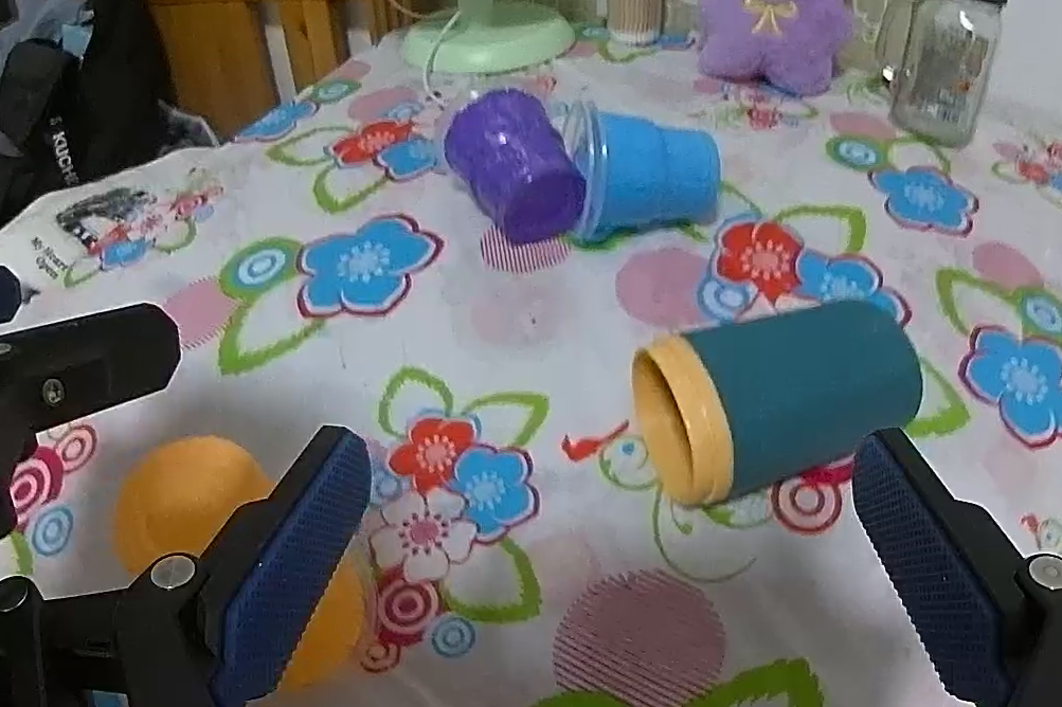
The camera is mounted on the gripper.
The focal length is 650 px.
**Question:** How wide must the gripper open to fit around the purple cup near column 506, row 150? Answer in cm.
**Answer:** 5.8

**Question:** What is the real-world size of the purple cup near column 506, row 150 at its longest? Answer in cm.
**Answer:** 9.1

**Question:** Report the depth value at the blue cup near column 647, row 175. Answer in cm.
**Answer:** 34.8

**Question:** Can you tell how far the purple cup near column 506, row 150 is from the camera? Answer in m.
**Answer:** 0.346

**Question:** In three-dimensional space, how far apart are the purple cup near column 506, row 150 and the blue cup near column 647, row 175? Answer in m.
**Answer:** 0.077

